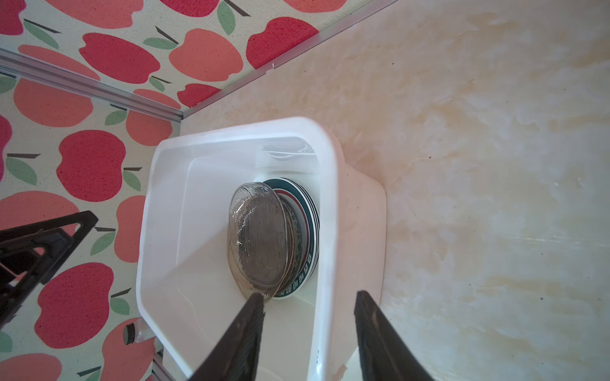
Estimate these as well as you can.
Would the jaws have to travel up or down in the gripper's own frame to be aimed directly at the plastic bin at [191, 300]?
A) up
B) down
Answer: B) down
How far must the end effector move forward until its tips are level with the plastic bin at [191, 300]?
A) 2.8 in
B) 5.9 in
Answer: B) 5.9 in
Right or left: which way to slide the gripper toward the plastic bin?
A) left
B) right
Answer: A) left
